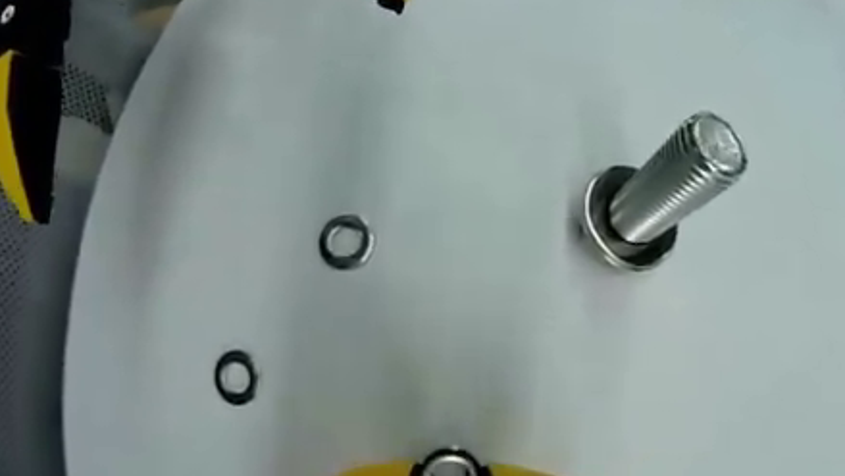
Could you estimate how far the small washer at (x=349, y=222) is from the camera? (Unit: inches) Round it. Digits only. 5
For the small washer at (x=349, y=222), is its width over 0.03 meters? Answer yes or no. no
